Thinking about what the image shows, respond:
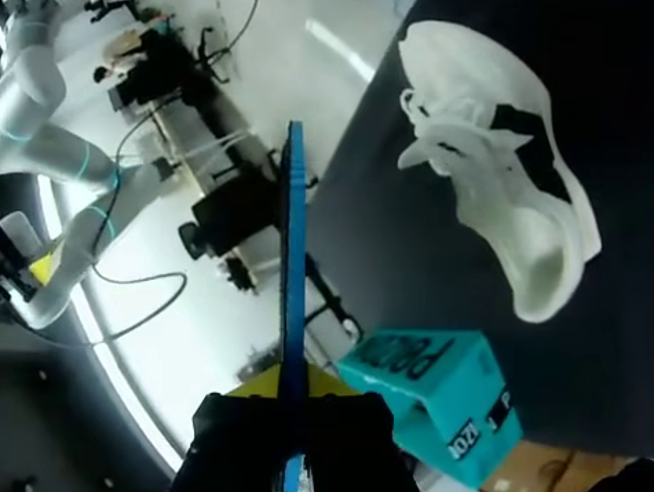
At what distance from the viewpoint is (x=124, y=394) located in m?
2.01

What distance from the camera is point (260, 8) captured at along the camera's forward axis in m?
1.46

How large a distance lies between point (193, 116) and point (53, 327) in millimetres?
3250

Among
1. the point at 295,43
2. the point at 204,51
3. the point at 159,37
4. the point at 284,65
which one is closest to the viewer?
the point at 295,43

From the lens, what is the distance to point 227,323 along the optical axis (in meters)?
2.83

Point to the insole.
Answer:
[292,265]

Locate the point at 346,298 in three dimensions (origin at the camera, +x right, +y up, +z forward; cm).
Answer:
(5.9, -15.5, 85.6)

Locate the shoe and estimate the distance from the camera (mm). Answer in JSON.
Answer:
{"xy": [501, 195], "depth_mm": 182}

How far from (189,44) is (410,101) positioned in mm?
3824

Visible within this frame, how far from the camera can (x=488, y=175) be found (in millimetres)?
174

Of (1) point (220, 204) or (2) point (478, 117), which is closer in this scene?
(2) point (478, 117)

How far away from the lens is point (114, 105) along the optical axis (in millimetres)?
2918

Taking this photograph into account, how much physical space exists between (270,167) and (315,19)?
155.7cm

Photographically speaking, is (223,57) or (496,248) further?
(223,57)

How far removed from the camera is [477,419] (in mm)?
369

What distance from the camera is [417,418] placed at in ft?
2.26

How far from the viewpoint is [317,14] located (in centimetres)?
119.1

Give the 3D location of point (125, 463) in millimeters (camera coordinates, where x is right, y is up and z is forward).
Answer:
(-1992, -2236, 1795)

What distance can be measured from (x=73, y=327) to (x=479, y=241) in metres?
3.36
